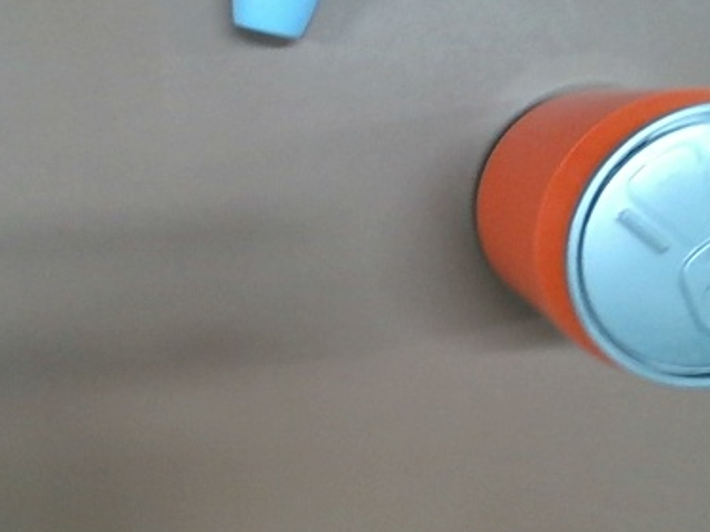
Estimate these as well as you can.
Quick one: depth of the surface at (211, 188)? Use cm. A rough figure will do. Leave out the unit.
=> 61
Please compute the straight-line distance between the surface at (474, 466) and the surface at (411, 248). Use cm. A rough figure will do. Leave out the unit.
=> 21
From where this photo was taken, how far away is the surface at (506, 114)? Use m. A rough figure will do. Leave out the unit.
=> 0.61
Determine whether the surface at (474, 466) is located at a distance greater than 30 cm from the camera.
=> yes
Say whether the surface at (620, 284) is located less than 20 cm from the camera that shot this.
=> no
